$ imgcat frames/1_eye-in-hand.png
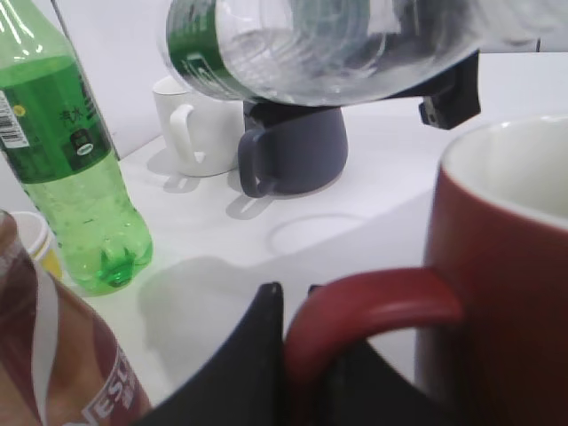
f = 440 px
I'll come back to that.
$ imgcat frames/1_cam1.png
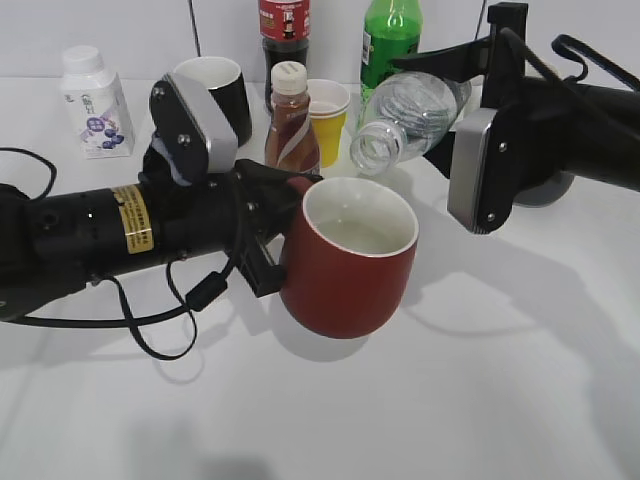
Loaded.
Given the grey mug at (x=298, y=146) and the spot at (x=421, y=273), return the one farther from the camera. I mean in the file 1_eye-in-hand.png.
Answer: It's the grey mug at (x=298, y=146).
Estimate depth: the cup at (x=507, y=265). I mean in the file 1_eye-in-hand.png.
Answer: I'd estimate 67 millimetres.
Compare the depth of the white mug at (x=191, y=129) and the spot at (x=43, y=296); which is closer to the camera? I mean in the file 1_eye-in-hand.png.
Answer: I'd say the spot at (x=43, y=296).
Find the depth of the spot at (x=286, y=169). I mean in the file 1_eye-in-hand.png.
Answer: Around 355 millimetres.
